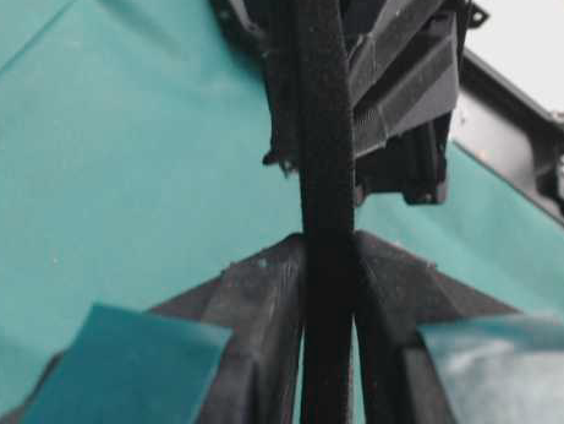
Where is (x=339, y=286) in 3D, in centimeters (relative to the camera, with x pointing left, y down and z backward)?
(-1.1, 1.4, -14.7)

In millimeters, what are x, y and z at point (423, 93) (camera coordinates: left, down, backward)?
(-39, -33, -216)

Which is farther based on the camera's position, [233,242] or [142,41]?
[142,41]

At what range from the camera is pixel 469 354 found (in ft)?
0.252

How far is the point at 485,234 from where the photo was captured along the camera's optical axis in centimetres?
62.8

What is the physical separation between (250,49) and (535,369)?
1.742ft

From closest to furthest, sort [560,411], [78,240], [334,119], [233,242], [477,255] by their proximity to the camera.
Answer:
[560,411]
[334,119]
[78,240]
[233,242]
[477,255]

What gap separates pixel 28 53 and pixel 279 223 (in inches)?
7.03

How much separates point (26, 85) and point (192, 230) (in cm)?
12.2

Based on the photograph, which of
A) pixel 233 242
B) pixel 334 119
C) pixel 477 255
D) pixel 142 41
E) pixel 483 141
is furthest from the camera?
pixel 483 141

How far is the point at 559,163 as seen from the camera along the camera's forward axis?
0.826 metres

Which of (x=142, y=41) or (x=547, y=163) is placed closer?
(x=142, y=41)

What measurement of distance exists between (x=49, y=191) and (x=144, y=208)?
2.12 inches

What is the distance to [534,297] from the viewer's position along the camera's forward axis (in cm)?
61.7

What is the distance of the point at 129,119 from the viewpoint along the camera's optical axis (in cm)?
46.9

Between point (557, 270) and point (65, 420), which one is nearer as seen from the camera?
point (65, 420)

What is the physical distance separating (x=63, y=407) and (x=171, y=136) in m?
0.418

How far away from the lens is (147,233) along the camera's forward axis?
0.422 metres

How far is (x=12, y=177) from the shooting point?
0.393m

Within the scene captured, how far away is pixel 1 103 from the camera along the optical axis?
0.418 metres

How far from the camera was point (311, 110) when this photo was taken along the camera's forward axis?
0.143m

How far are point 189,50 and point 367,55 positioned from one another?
0.382 metres

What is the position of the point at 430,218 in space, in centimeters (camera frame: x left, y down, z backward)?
(-11.4, 0.5, -59.6)
